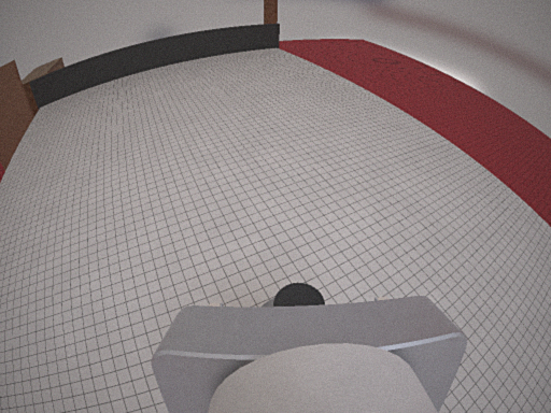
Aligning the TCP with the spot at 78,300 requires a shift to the left.
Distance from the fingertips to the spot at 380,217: 0.30 metres.
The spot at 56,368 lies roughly 0.32 metres from the fingertips.
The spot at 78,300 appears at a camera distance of 0.30 metres.
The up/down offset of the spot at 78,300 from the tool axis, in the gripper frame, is 0.09 metres down.
